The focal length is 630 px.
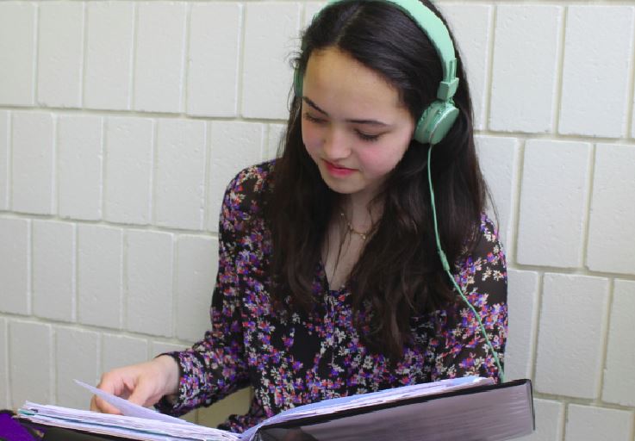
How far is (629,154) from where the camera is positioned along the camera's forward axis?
104 centimetres

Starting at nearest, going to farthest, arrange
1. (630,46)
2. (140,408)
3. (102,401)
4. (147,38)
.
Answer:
1. (140,408)
2. (102,401)
3. (630,46)
4. (147,38)

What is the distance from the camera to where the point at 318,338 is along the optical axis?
101 centimetres

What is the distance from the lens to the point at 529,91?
1.07 m

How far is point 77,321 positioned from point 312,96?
88cm

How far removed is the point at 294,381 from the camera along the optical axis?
1.02 meters

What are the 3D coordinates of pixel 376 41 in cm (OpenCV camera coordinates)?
(7, -22, 79)

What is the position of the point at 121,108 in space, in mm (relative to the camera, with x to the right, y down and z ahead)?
(-406, -232, 1296)

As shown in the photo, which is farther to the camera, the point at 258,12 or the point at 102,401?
the point at 258,12

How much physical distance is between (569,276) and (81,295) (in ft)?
3.30

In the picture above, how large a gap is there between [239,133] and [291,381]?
19.4 inches

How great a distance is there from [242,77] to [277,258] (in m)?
0.40

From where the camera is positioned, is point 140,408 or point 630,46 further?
point 630,46

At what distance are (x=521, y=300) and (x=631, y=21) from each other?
496mm

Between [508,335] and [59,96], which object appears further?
[59,96]

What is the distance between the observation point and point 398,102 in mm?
810

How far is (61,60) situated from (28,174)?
260 mm

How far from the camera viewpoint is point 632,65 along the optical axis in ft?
3.33

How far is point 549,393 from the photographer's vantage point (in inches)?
44.2

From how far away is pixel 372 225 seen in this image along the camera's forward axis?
3.34ft

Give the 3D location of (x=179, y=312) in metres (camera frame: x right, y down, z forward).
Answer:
(-0.29, 0.19, 1.32)

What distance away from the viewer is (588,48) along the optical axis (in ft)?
3.38

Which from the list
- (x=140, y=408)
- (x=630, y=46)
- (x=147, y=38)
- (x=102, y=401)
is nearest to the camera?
(x=140, y=408)
